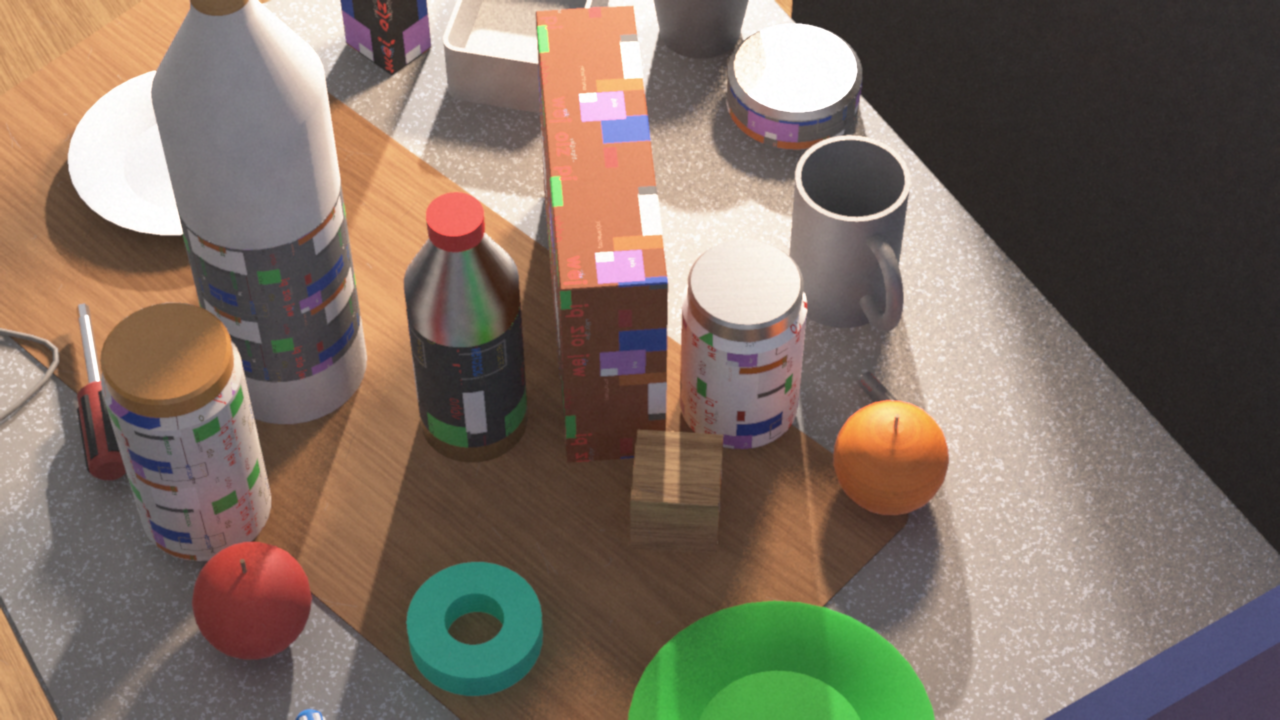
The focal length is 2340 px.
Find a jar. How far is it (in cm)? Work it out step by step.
Pixel: (185, 429)
Endpoints: (120, 450), (251, 411)
Size in pixels = sqrt((251 - 120)**2 + (450 - 411)**2) = 137 px
Real size ~ 7.0 cm
Distance from the camera = focal length * real size / size in pixels = 2340 * 7.0 / 137 = 119.6 cm
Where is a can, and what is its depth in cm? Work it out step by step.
Pixel: (793, 86)
Endpoints: (727, 87), (860, 87)
Size in pixels = 860 - 727 = 133 px
Real size ~ 8.3 cm
Distance from the camera = focal length * real size / size in pixels = 2340 * 8.3 / 133 = 146.0 cm
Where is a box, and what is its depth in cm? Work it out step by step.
Pixel: (602, 231)
Endpoints: (548, 237), (660, 228)
Size in pixels = sqrt((660 - 548)**2 + (237 - 228)**2) = 112 px
Real size ~ 5.9 cm
Distance from the camera = focal length * real size / size in pixels = 2340 * 5.9 / 112 = 123.3 cm
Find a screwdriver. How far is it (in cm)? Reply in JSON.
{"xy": [95, 412], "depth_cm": 132.1}
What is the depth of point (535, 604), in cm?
124.9
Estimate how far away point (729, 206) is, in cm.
145.0
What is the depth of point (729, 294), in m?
1.258
